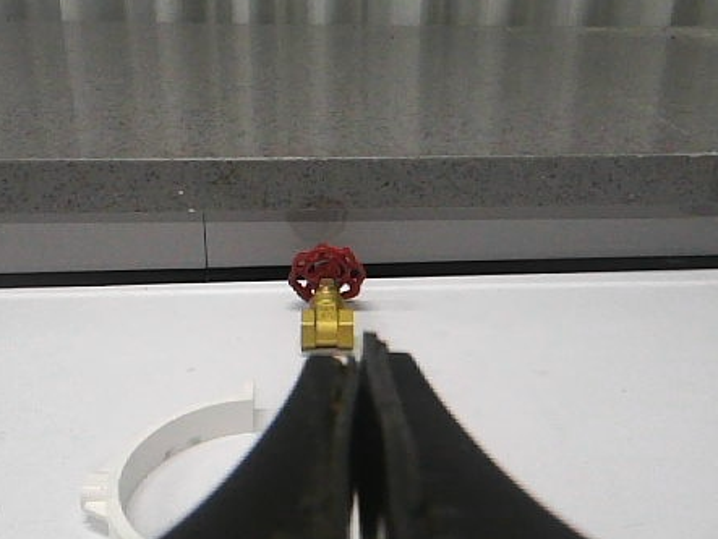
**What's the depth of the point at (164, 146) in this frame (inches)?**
~22.0in

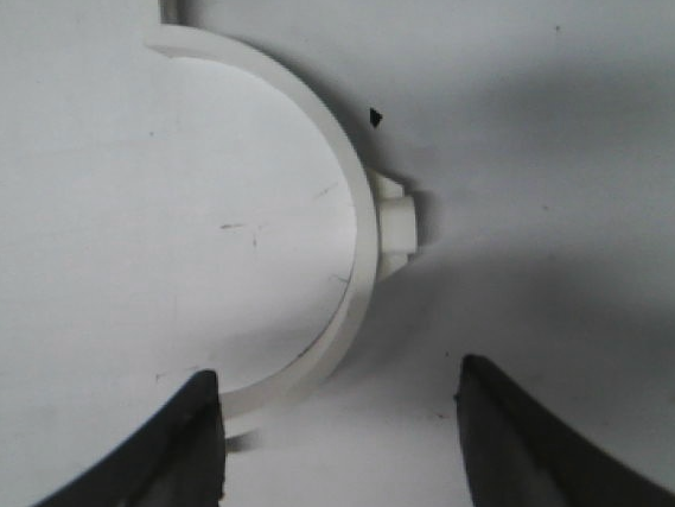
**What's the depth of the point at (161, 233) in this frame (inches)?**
~7.6in

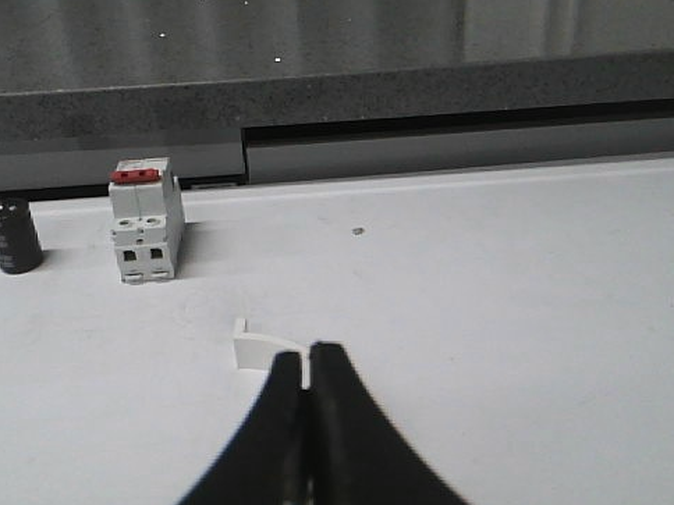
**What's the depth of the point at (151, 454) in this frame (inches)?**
~13.3in

